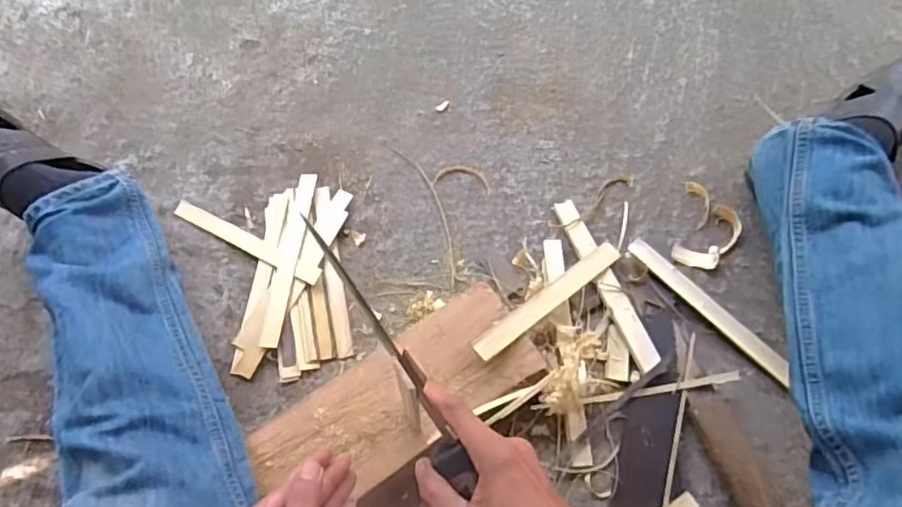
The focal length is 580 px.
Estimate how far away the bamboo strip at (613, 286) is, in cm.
67.6
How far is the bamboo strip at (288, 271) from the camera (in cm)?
71.1
